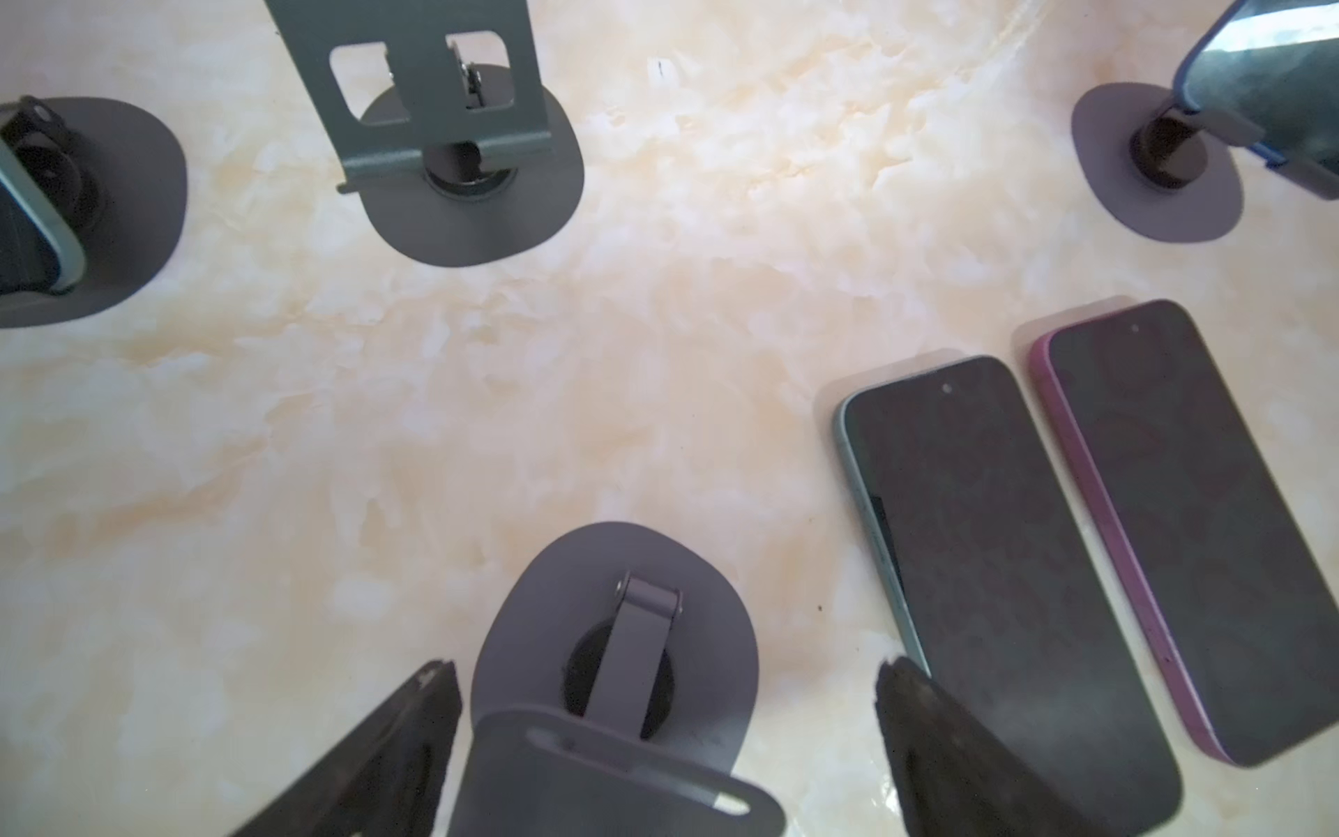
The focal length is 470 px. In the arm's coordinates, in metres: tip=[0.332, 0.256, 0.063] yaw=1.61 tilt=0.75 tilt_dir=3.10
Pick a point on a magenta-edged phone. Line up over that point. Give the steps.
Magenta-edged phone: at (1194, 522)
Going straight down, the gripper lands at: (650, 653)
Offset right in the image ≈ 0.196 m
Offset up in the image ≈ 0.035 m
Image right, in the arm's axes = (cos(yaw), sin(yaw)) = (cos(1.61), sin(1.61)) = (-0.039, 0.999)
Image up, in the arm's axes = (-sin(yaw), cos(yaw)) = (-0.999, -0.039)
Move = offset right × image right + offset up × image up = 0.196 × (-0.039, 0.999) + 0.035 × (-0.999, -0.039) = (-0.043, 0.194) m
New position = tip + move = (0.332, 0.256) + (-0.043, 0.194) = (0.289, 0.450) m
Distance to move = √((-0.043)² + 0.194²) = 0.199 m
Already lined up (within 0.02 m)? 0.199 ≥ 0.02, so no
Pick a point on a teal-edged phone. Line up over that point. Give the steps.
Teal-edged phone: at (999, 579)
Going straight down, the gripper lands at: (650, 653)
Offset right in the image ≈ 0.116 m
Offset up in the image ≈ 0.017 m
Image right, in the arm's axes = (cos(yaw), sin(yaw)) = (cos(1.61), sin(1.61)) = (-0.039, 0.999)
Image up, in the arm's axes = (-sin(yaw), cos(yaw)) = (-0.999, -0.039)
Move = offset right × image right + offset up × image up = 0.116 × (-0.039, 0.999) + 0.017 × (-0.999, -0.039) = (-0.022, 0.115) m
New position = tip + move = (0.332, 0.256) + (-0.022, 0.115) = (0.310, 0.371) m
Distance to move = √((-0.022)² + 0.115²) = 0.117 m
Already lined up (within 0.02 m)? 0.117 ≥ 0.02, so no
